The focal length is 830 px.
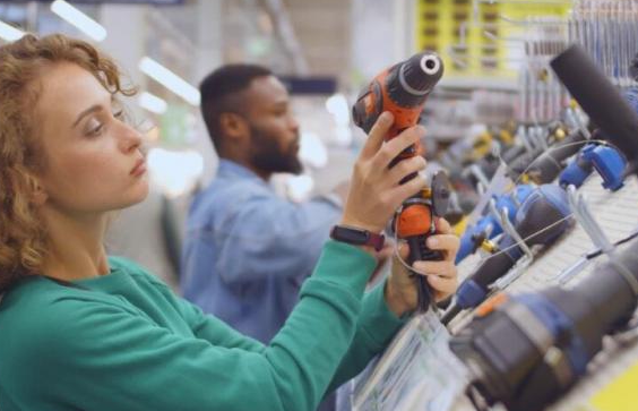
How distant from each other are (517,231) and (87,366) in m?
0.66

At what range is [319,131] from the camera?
1628 cm

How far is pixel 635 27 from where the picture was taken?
138cm

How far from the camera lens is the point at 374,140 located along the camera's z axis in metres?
1.13

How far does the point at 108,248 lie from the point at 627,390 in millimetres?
1264

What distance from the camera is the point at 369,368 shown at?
148cm

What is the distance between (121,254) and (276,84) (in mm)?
1705

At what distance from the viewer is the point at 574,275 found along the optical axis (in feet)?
3.26

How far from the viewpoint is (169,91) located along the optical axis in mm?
15393

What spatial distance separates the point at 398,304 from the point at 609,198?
0.38m

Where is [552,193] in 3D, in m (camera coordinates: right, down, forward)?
(0.35, -0.02, 1.25)

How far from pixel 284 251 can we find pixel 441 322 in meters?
1.18

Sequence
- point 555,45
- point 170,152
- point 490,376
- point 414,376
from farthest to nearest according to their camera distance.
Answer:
point 170,152
point 555,45
point 414,376
point 490,376

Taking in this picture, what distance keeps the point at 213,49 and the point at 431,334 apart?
29.1 ft

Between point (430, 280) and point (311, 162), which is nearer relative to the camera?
point (430, 280)

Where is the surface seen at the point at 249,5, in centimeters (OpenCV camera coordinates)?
(-106, -305, 1268)

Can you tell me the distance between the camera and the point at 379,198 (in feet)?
3.78

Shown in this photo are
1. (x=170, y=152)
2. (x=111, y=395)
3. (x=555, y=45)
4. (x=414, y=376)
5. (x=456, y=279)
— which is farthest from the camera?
(x=170, y=152)

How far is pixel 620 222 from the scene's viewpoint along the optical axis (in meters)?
1.10

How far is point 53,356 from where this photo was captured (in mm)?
1057

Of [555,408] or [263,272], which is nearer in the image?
[555,408]

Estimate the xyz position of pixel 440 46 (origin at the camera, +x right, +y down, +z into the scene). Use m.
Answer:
(0.76, -0.99, 5.17)

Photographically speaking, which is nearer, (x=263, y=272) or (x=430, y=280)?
(x=430, y=280)
